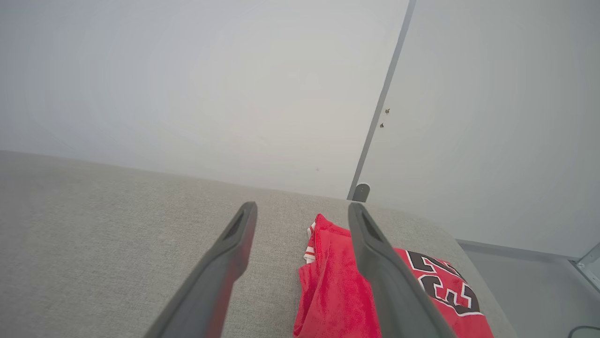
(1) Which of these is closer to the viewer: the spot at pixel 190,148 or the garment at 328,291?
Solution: The garment at 328,291, I think.
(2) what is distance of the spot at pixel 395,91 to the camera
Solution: It's about 53.5 centimetres away.
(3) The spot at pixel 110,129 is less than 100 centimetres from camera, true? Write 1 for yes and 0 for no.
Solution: 1
